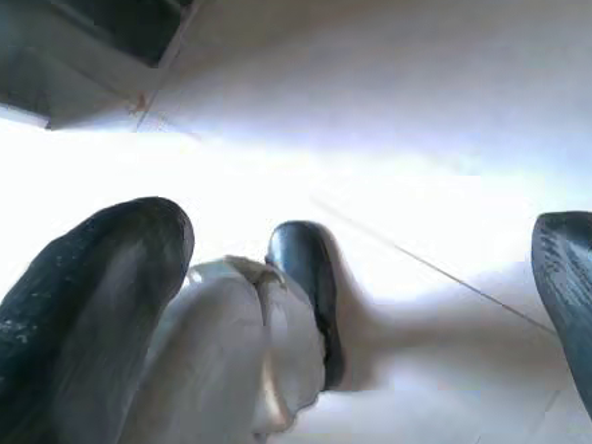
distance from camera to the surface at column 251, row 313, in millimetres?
about 240 millimetres
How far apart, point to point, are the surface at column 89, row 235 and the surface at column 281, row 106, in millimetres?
about 588 millimetres
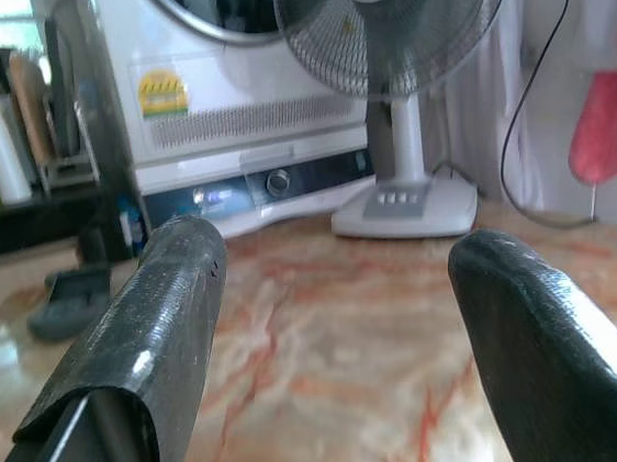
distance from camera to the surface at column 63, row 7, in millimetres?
about 921 millimetres
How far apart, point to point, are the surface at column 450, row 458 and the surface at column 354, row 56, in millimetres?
about 572 millimetres
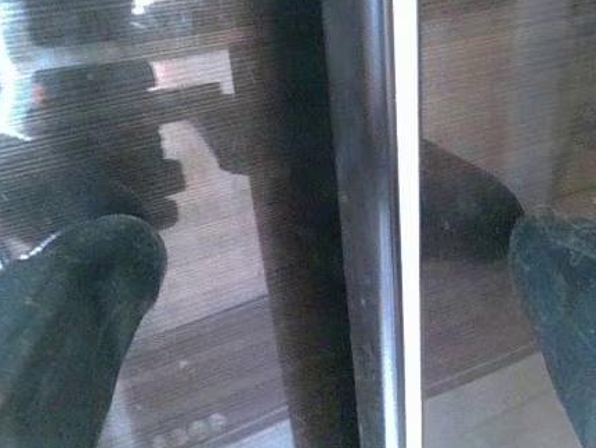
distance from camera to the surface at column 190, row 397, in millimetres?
about 122 millimetres
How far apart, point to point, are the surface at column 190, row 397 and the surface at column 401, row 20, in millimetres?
about 87 millimetres
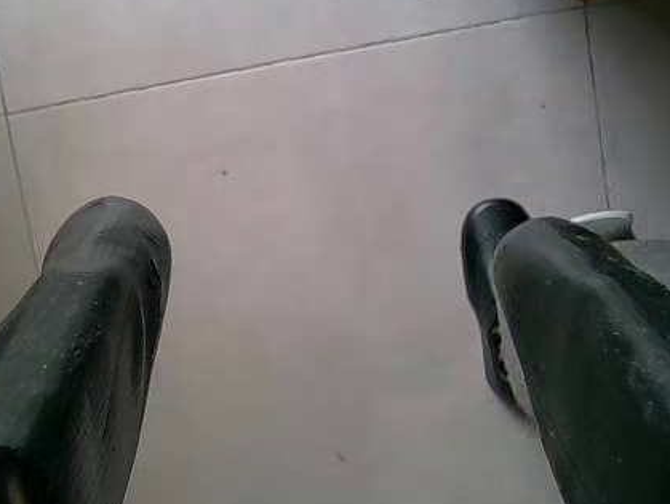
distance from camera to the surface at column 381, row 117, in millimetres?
about 660 millimetres
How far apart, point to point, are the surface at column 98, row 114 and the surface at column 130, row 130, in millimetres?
about 39 millimetres
